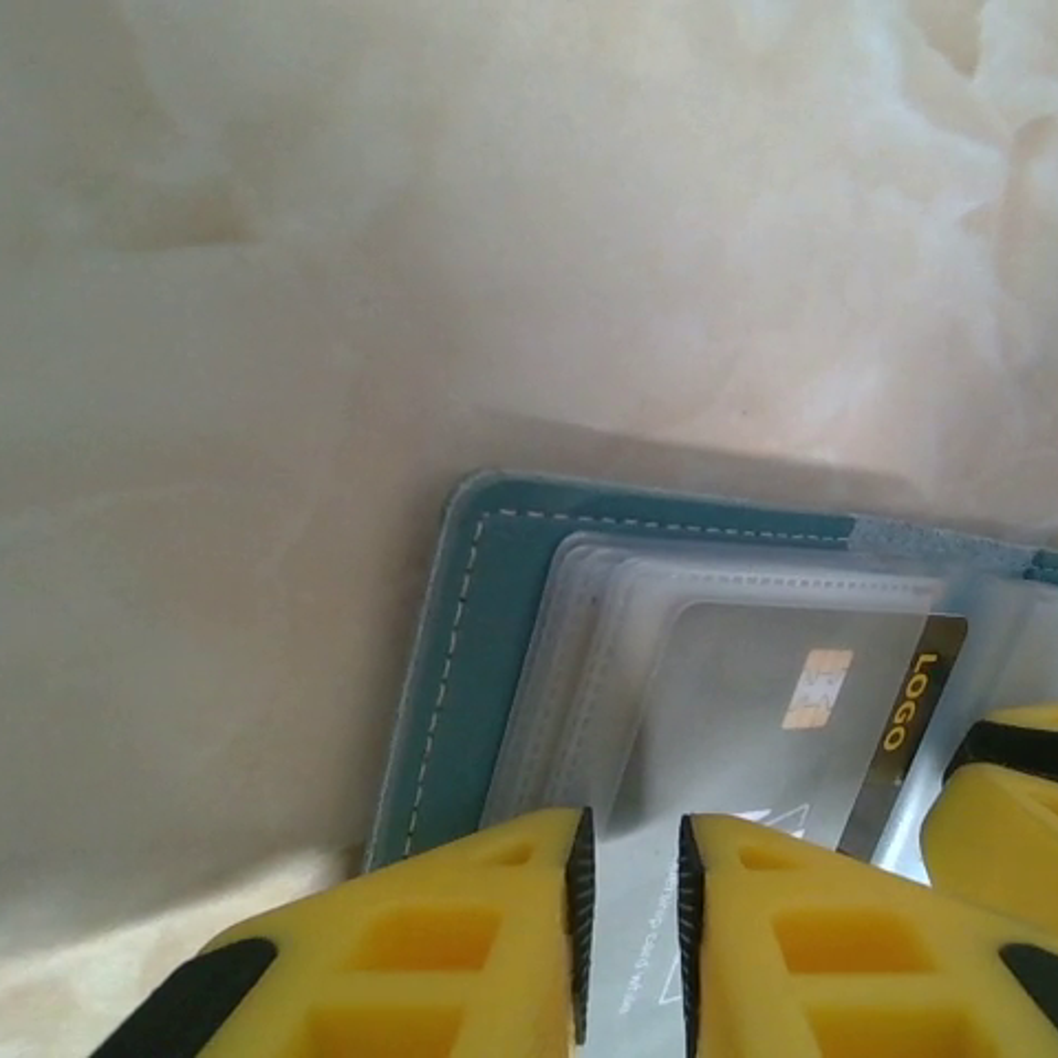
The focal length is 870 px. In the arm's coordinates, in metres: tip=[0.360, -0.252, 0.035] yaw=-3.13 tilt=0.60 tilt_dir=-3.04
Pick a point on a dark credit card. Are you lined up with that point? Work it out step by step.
Dark credit card: pixel (790, 702)
Spot straight below the gripper: (611, 823)
Gap right in the picture: about 0.026 m
Gap up in the picture: about 0.008 m
Picture right, in the arm's axes = (cos(yaw), sin(yaw)) = (cos(-3.13), sin(-3.13)) = (-1.000, -0.012)
Picture up, in the arm's axes = (-sin(yaw), cos(yaw)) = (0.012, -1.000)
Move = gap right * picture right + gap up * picture up = 0.026 * (-1.000, -0.012) + 0.008 * (0.012, -1.000) = (-0.026, -0.008) m
New position = tip + move = (0.360, -0.252) + (-0.026, -0.008) = (0.334, -0.260) m
Distance to move = sqrt((-0.026)^2 + (-0.008)^2) = 0.027 m
Lined up (within 0.02 m)? 0.027 >= 0.02, so no
